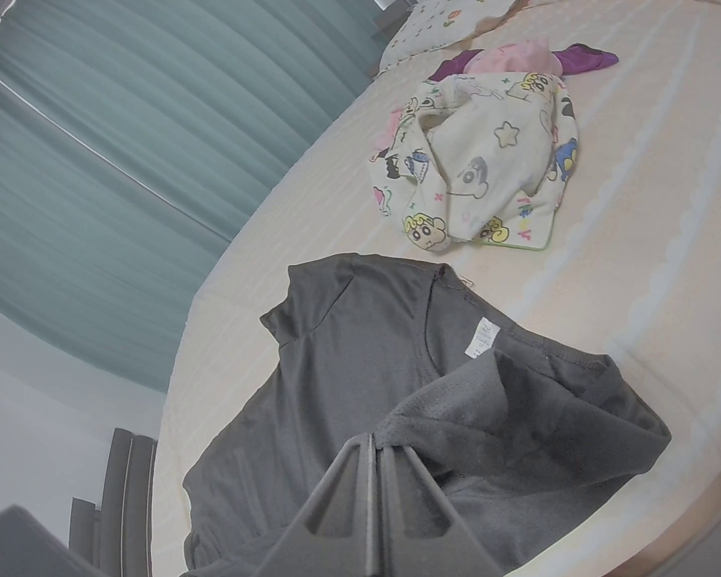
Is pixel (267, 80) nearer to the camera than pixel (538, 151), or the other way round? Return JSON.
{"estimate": "pixel (538, 151)"}

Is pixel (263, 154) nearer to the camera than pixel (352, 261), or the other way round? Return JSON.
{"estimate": "pixel (352, 261)"}

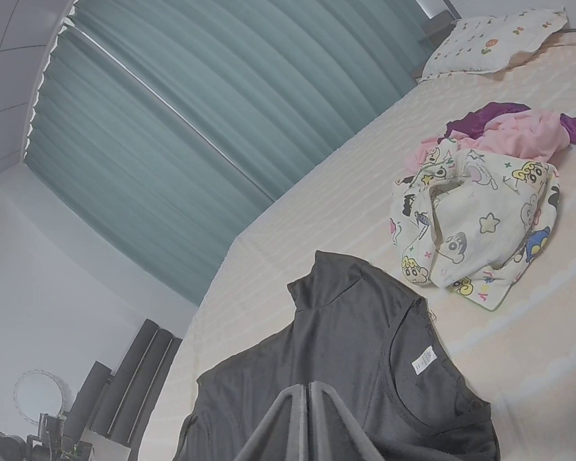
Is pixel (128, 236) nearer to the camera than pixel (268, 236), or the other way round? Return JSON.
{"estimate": "pixel (268, 236)"}

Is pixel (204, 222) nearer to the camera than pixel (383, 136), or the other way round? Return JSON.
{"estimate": "pixel (383, 136)"}

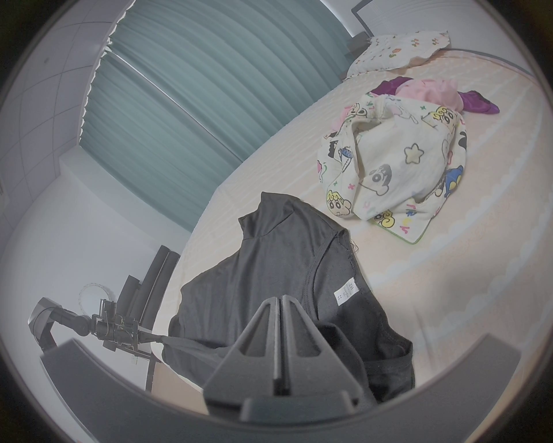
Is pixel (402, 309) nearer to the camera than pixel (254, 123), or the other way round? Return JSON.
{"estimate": "pixel (402, 309)"}

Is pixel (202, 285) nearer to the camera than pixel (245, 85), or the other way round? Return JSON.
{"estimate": "pixel (202, 285)"}

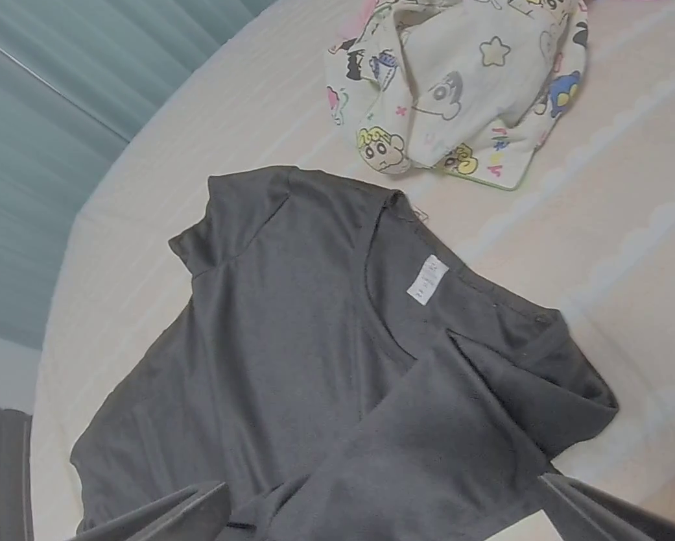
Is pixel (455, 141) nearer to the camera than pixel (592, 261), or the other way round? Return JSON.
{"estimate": "pixel (592, 261)"}

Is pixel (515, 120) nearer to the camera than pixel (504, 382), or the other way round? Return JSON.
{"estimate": "pixel (504, 382)"}

